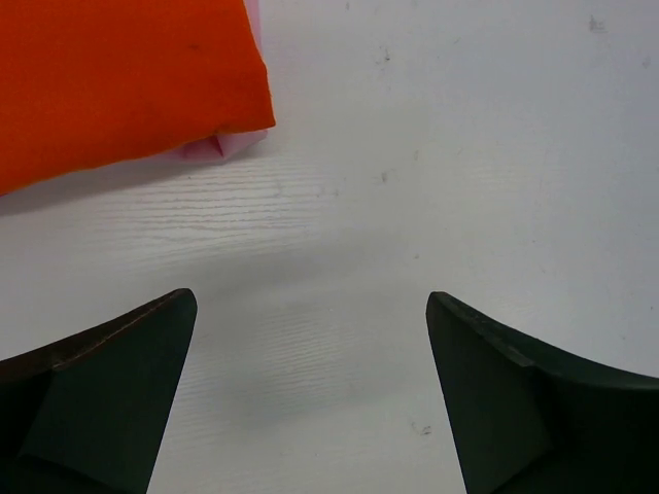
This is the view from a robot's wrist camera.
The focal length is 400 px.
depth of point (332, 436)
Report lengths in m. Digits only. 0.283
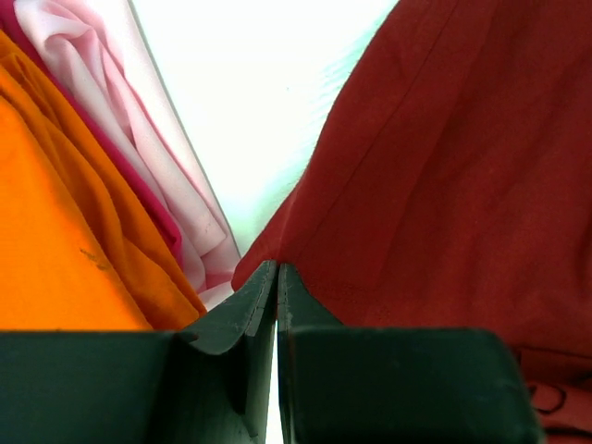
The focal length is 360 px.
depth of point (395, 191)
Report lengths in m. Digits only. 0.175
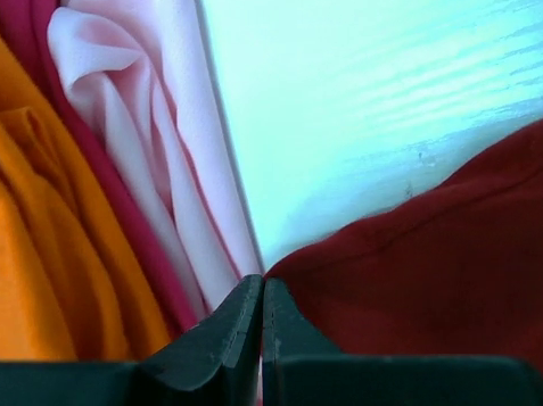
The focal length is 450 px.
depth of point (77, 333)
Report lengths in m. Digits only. 0.135
